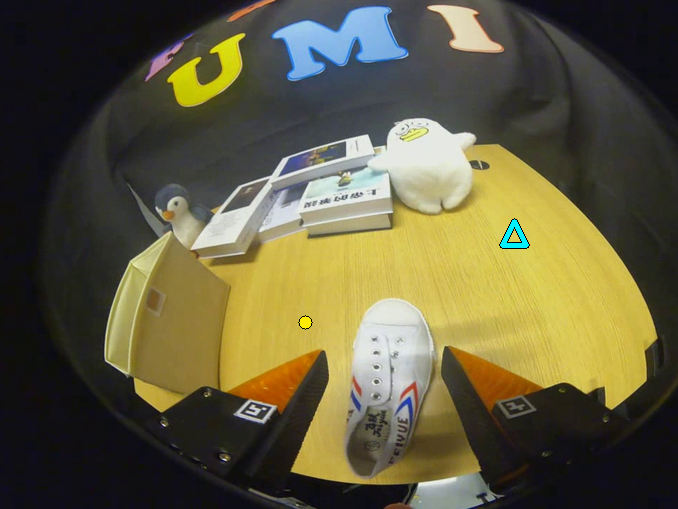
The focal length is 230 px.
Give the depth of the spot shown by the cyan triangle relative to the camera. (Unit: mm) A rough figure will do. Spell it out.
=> Two hundred ninety-six millimetres
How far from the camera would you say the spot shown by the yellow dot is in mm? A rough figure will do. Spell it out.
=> Three hundred seventeen millimetres
